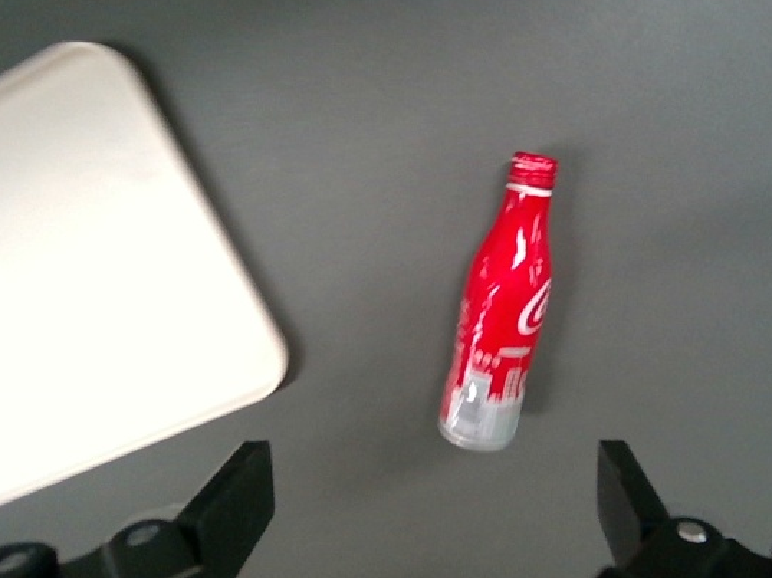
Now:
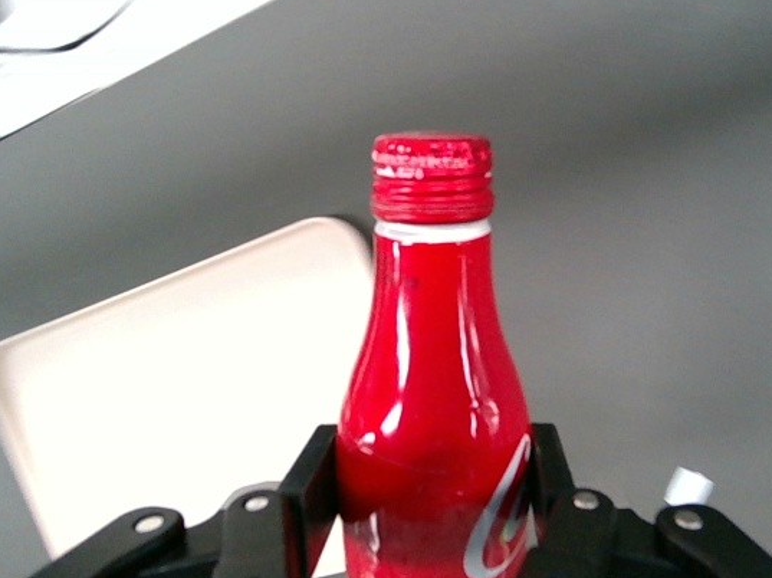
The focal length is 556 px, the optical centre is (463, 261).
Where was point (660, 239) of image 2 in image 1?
[426, 28]
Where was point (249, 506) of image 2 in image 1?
on the gripper
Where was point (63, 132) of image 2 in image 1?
out of view
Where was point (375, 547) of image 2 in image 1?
moved
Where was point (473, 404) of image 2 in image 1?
moved
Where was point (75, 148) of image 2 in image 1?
out of view
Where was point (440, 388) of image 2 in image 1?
moved
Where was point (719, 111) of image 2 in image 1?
out of view
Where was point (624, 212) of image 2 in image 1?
[385, 2]
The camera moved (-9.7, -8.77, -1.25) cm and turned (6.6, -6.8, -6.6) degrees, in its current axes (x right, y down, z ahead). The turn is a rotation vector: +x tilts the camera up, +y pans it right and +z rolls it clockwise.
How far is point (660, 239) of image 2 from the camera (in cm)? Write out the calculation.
In image 1: (426, 28)
Lens distortion: small
Without the rotation = (426, 28) rotated by (-6.6, 6.8, 6.6) degrees = (515, 101)
Shift in x = 515 - 660 = -145 px
Pixels from centre = 515 - 463 = 52 px
Depth = (focal length * move right - pixels from centre * move ahead) / shift = (556 * (-9.7) - 52 * (-1.25)) / (-145) = (-5393.2 - (-65)) / (-145) = -5328.2 / (-145) = 36.7 cm
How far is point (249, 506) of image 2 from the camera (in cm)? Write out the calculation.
In image 1: it moves with the camera, so can't triangulate
Depth ≈ 10.5 cm
